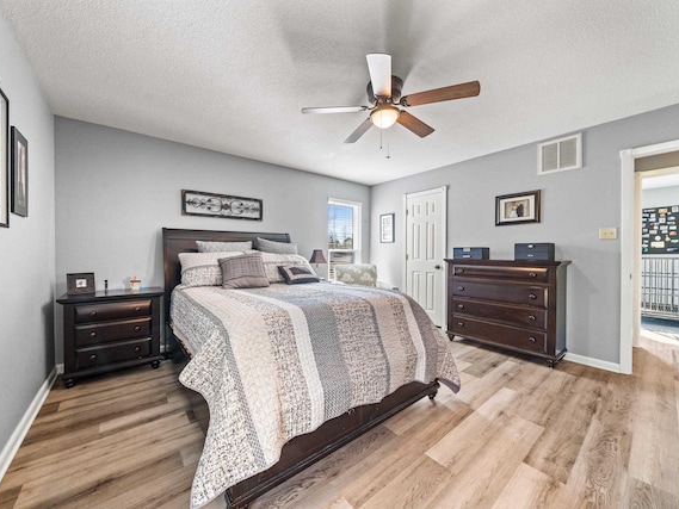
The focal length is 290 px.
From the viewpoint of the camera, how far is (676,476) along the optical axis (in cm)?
157

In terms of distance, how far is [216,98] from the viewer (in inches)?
92.8

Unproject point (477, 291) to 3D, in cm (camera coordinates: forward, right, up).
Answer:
(351, 164, -44)

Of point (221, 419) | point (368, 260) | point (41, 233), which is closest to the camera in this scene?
point (221, 419)

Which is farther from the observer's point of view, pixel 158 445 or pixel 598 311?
pixel 598 311

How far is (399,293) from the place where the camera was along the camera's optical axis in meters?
2.25

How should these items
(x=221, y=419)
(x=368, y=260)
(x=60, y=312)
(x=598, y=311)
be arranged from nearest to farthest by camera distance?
1. (x=221, y=419)
2. (x=60, y=312)
3. (x=598, y=311)
4. (x=368, y=260)

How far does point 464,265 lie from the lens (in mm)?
3633

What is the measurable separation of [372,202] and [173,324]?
389 centimetres

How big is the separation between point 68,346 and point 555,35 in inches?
163

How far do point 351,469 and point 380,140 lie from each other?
3.03m

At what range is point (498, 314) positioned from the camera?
3350 millimetres

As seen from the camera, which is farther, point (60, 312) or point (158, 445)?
point (60, 312)

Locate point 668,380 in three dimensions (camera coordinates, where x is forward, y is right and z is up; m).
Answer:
(2.69, 2.92, -1.12)

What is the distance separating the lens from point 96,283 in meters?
2.79

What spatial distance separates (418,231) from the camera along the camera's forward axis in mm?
4709

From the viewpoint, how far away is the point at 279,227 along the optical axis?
4.19m

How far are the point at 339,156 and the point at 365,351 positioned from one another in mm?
2774

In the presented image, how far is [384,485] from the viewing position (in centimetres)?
145

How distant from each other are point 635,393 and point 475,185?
2.66 meters

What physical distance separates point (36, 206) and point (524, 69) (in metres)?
3.71

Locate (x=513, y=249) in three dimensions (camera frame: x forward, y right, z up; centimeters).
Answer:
(364, 214, 6)

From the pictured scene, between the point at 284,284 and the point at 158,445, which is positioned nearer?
the point at 158,445
